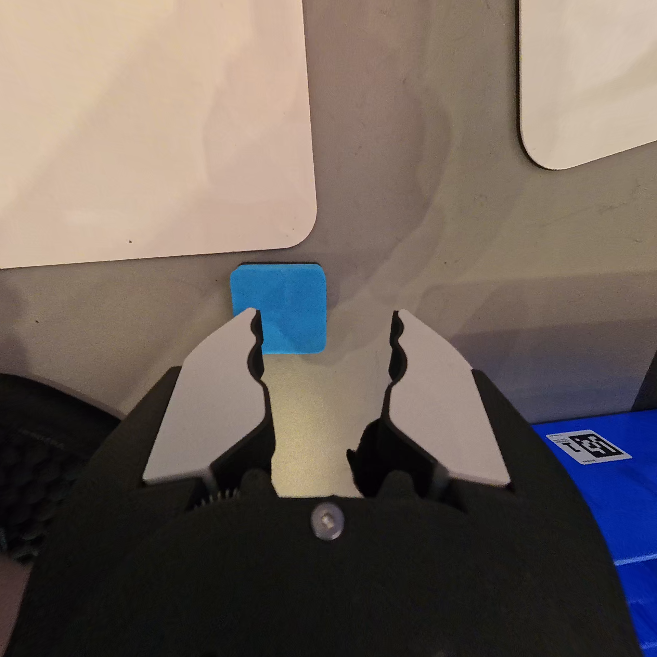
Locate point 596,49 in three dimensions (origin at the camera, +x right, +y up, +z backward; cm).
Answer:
(13.5, 14.1, -13.9)

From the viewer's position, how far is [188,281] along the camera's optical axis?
159 mm

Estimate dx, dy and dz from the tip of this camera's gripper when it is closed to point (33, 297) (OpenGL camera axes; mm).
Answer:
(-162, 9, -7)

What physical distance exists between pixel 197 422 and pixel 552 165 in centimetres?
21.8

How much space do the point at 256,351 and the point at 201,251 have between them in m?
0.09

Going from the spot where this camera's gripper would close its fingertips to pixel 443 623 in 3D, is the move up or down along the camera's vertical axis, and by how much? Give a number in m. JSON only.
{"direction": "down", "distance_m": 0.050}

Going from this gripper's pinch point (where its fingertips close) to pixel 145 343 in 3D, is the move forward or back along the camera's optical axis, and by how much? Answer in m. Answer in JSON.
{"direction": "forward", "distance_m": 0.024}

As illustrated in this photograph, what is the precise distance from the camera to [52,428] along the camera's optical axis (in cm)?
16.5

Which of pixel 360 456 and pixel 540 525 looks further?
pixel 360 456

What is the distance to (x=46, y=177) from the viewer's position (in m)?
0.13

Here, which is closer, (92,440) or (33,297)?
(33,297)

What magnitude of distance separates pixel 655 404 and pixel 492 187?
26.0 cm

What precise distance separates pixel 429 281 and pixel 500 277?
0.161 ft

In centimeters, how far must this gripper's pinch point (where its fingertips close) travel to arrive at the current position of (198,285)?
7.8

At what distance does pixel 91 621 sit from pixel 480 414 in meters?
0.09

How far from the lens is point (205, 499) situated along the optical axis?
6.3 centimetres

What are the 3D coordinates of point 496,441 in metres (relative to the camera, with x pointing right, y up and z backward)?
(0.042, -0.028, -0.068)

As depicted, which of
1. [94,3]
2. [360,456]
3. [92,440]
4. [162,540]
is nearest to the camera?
[162,540]

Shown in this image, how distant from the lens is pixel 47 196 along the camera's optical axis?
5.33 inches

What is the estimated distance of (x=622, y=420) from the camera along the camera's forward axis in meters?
0.23

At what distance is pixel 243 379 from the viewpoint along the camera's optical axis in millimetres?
85

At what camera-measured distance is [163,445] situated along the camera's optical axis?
0.07 metres

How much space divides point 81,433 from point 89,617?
0.584 ft

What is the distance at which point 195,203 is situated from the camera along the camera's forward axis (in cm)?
14.4

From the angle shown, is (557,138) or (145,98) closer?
(145,98)

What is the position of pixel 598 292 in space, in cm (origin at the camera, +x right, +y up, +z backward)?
(19.1, 2.6, -19.5)

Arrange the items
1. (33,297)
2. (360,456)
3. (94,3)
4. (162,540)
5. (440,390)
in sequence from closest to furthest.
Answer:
(162,540) → (440,390) → (94,3) → (33,297) → (360,456)
